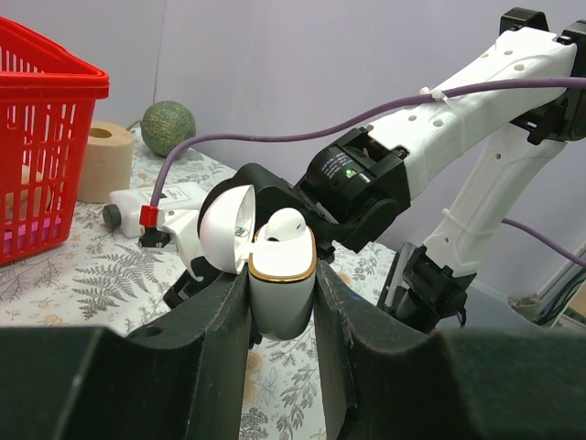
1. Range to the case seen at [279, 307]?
115 mm
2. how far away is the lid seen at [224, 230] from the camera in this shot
110 mm
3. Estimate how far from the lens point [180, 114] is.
766 mm
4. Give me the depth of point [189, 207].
603 mm
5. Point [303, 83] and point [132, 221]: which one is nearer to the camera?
Point [132, 221]
